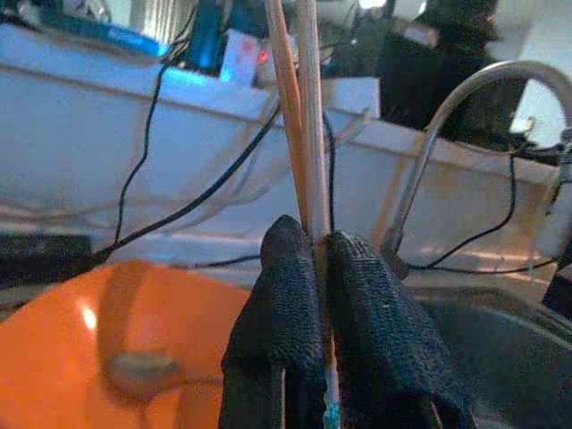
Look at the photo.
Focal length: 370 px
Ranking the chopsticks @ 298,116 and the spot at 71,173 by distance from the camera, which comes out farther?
the spot at 71,173
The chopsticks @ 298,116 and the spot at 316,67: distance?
approx. 0.015 meters
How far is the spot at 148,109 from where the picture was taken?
approx. 0.388 meters
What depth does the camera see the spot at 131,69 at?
approx. 0.363 meters
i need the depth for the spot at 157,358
approx. 0.295 meters
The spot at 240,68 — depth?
approx. 0.452 meters
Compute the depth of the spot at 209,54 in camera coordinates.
approx. 0.450 meters
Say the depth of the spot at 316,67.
approx. 0.102 meters
